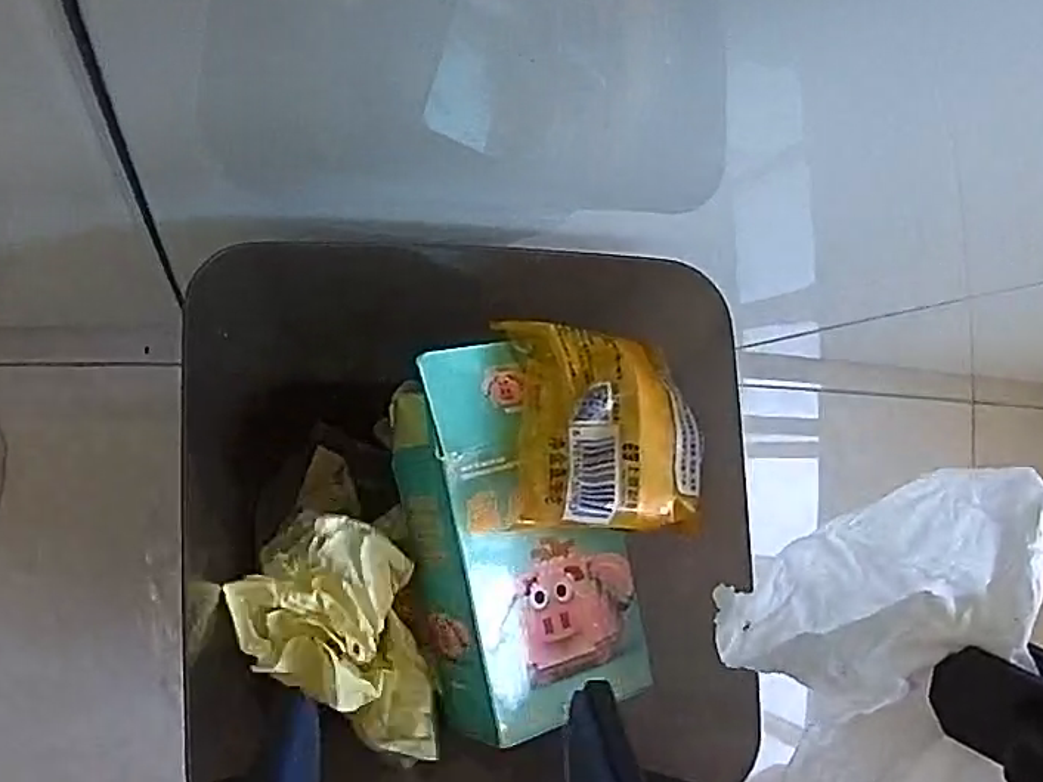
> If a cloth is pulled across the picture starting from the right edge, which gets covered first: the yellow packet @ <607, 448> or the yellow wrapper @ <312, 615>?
The yellow packet.
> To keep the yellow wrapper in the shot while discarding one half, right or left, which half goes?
Right.
